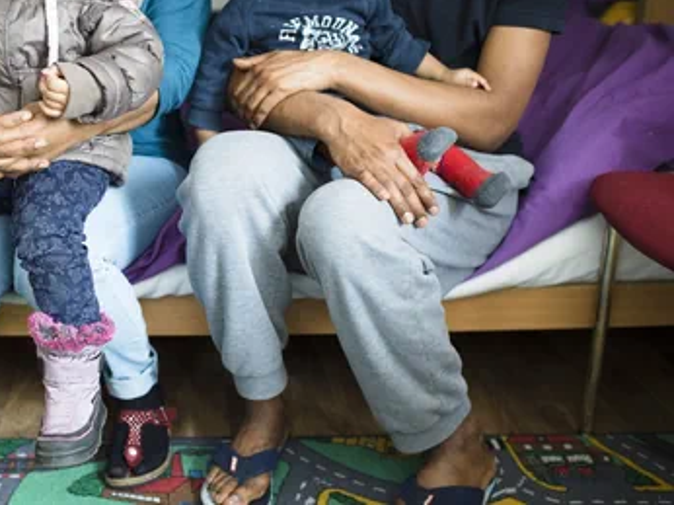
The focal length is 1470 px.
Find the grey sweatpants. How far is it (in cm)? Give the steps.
Position in the image: (347, 266)
Endpoints: (184, 188), (460, 363)
Span in the image = √((460 − 184)² + (363 − 188)²) = 327 px
Physical span ≈ 45.2 cm
Distance from the camera = focal length × physical span ÷ span in the image = 1470 × 45.2 ÷ 327 = 203.2 cm
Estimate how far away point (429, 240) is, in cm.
204.8
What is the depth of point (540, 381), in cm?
252.4
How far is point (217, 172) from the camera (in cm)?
203.8
